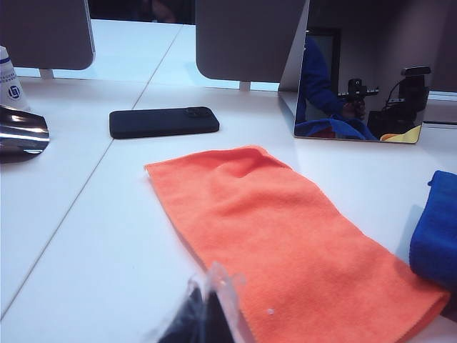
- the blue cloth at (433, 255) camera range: 0.242 metres
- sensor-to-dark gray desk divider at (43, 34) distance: 0.602 metres
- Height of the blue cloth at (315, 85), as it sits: 0.125 metres
